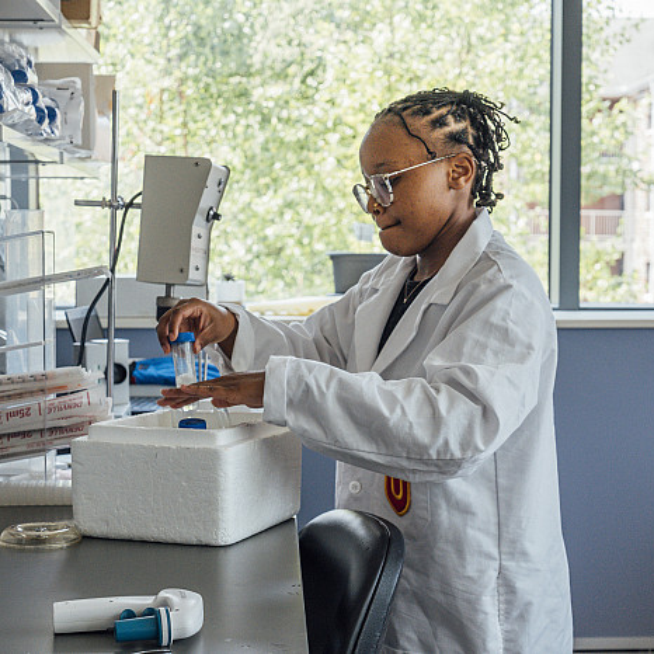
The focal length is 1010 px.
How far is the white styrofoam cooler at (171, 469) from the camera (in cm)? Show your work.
Endpoints: (71, 478), (301, 478)
Real span ~ 30.0 cm
Apparent span = 301 - 71 = 230 px
Depth = focal length * real span / apparent span = 1010 * 30.0 / 230 = 131.7 cm
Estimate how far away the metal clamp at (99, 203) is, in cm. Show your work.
Endpoints: (73, 202), (125, 202)
Real span ~ 9.5 cm
Apparent span = 125 - 73 = 52 px
Depth = focal length * real span / apparent span = 1010 * 9.5 / 52 = 184.5 cm
